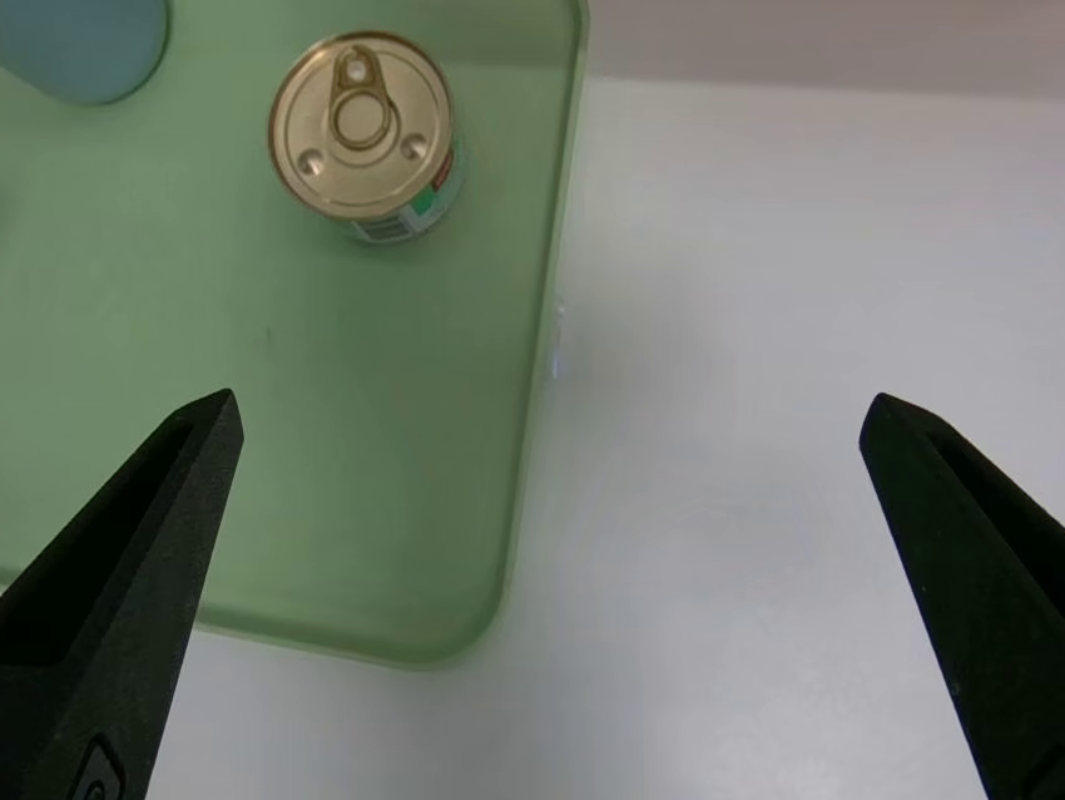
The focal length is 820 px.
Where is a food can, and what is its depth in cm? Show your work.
Pixel: (367, 154)
Endpoints: (273, 159), (453, 119)
Apparent size = sqrt((453 - 273)^2 + (159 - 119)^2) = 184 px
Actual size: about 6.4 cm
Depth = focal length * actual size / apparent size = 820 * 6.4 / 184 = 28.5 cm
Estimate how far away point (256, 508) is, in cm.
31.5
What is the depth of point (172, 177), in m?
0.33
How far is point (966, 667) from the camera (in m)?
0.09
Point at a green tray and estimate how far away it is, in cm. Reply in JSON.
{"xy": [67, 267], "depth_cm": 33.6}
